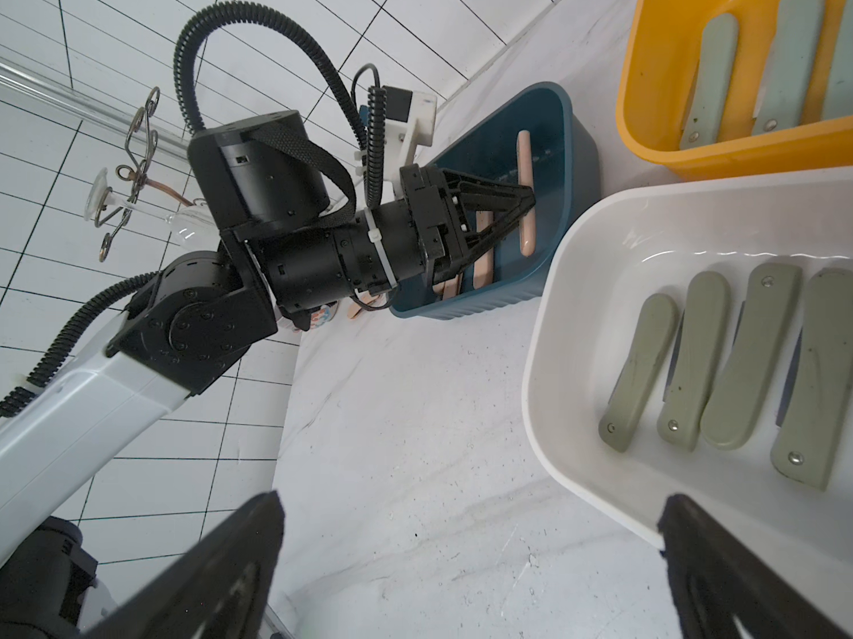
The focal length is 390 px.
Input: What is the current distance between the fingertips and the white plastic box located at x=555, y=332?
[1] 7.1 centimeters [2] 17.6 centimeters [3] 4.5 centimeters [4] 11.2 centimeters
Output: 2
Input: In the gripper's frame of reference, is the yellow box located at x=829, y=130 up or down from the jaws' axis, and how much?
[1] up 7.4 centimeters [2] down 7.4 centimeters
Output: 1
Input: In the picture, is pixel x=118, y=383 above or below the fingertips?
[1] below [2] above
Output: 2
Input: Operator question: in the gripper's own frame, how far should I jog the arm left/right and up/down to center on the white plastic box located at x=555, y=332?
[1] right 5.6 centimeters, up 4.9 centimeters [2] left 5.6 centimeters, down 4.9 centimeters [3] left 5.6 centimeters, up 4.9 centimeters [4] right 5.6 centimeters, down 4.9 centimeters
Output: 4
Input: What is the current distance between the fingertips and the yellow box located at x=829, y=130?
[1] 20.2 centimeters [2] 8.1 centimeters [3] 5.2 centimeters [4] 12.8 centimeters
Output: 1
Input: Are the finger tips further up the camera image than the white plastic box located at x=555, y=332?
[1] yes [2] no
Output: 2
